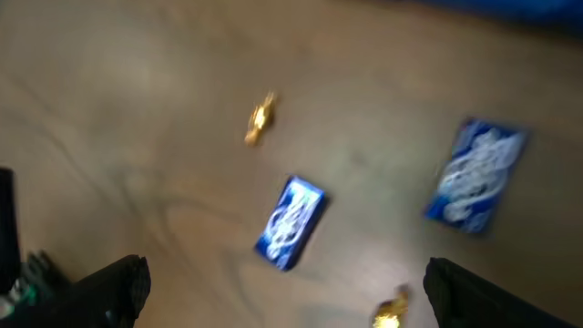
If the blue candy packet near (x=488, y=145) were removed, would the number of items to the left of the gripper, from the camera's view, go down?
no
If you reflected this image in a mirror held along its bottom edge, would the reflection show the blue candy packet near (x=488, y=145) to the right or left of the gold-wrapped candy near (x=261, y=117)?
right
